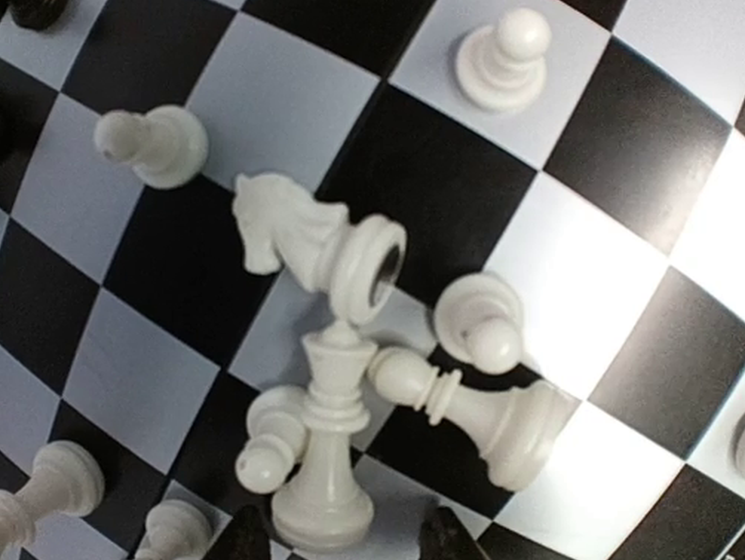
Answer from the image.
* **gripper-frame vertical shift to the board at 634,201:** 6.5 cm up
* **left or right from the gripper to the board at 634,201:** right
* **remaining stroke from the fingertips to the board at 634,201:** 1.7 cm
